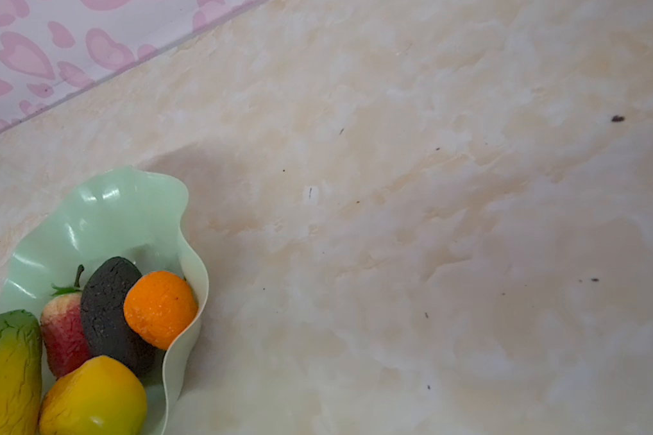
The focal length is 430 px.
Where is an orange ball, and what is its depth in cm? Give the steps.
Location: (158, 309)
Endpoints: (136, 333), (183, 280)
Apparent span = √((183 − 136)² + (333 − 280)²) = 71 px
Real span ≈ 4.4 cm
Distance from the camera = focal length × real span ÷ apparent span = 430 × 4.4 ÷ 71 = 26.6 cm
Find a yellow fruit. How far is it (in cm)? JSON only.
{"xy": [94, 408], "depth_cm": 23.4}
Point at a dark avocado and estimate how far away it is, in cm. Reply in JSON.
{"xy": [111, 339], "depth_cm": 29.2}
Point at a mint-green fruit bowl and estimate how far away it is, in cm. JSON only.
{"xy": [120, 215], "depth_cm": 34.8}
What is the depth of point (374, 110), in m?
0.302
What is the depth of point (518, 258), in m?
0.220
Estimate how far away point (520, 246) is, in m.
0.221
